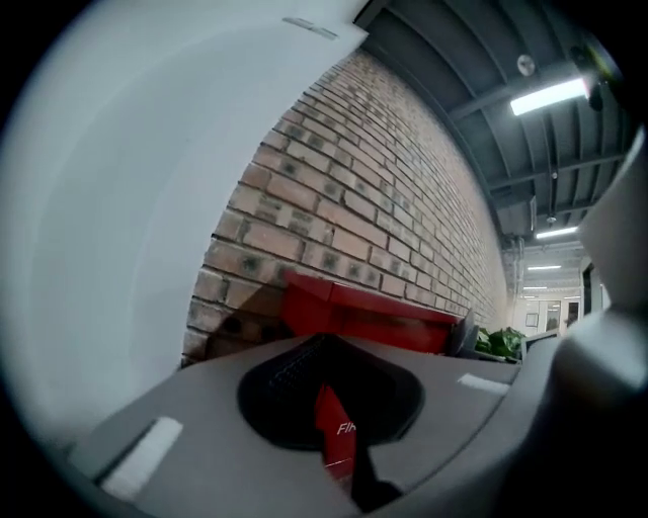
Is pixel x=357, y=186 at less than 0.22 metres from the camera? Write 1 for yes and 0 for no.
0
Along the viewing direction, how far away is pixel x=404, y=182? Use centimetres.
Its depth is about 52.2 centimetres.
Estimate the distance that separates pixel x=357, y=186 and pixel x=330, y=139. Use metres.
About 0.168 metres.
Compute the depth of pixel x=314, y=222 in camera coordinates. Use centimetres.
It's roughly 34.0 centimetres from the lens.
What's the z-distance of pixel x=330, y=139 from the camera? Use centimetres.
Looks like 38.2 centimetres.
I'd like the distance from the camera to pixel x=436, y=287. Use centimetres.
Estimated at 57.2 centimetres.
